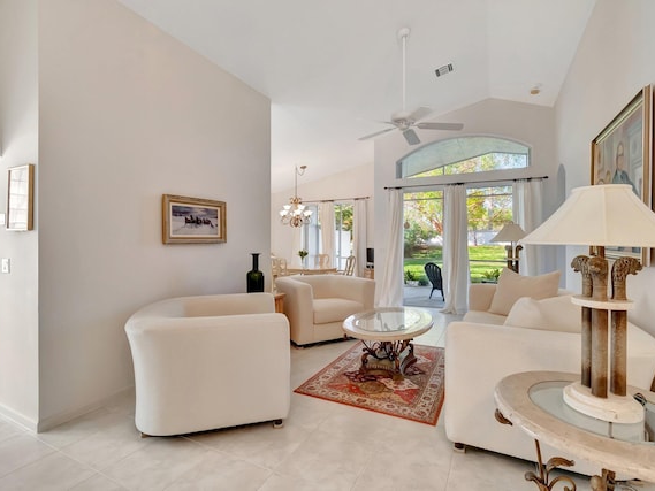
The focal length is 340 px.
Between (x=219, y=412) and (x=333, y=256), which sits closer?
(x=219, y=412)

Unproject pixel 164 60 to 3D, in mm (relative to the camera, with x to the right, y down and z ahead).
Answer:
(-1437, -1634, 3012)

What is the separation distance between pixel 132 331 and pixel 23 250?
108 centimetres

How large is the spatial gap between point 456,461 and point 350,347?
2.09m

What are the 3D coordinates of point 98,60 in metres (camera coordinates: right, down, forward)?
(-1.70, -1.38, 2.56)

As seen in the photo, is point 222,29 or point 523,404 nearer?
point 523,404

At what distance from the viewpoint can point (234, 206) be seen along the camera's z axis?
3.81 meters

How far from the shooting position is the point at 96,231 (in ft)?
8.35

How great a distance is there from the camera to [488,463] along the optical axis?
1.85 m

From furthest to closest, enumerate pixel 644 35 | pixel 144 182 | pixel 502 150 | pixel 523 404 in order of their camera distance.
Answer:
pixel 502 150 > pixel 144 182 > pixel 644 35 > pixel 523 404

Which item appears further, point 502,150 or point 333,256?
point 333,256

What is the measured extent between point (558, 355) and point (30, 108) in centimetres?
351

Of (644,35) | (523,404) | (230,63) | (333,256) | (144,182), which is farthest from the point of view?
(333,256)

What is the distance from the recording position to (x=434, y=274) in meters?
6.37

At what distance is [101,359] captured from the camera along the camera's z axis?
8.48ft

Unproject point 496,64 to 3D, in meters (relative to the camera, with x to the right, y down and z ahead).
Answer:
(2.18, -2.32, 4.26)

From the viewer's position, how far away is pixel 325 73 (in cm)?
383

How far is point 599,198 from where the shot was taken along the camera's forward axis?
3.75 feet

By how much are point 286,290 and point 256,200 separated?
3.76 ft

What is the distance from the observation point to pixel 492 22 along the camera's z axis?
342 cm

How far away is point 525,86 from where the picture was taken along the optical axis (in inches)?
182

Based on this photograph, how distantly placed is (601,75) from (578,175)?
120cm

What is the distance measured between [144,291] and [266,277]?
1561 millimetres
